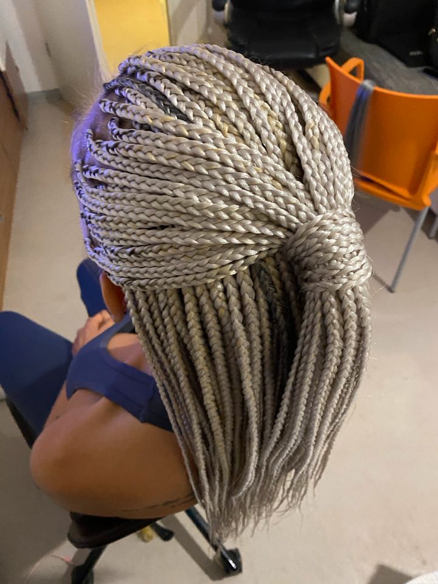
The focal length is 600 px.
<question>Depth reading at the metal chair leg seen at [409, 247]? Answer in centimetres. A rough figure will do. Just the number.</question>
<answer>161</answer>
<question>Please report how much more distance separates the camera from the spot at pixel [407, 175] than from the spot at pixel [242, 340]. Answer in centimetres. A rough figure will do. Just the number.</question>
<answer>81</answer>
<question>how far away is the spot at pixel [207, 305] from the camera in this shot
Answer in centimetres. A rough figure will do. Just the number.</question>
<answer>62</answer>
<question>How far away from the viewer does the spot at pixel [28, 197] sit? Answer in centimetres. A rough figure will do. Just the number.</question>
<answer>208</answer>
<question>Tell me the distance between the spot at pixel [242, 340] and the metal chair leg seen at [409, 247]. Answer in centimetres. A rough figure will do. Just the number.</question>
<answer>110</answer>
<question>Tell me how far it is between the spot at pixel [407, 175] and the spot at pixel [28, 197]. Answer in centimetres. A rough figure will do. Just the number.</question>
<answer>128</answer>
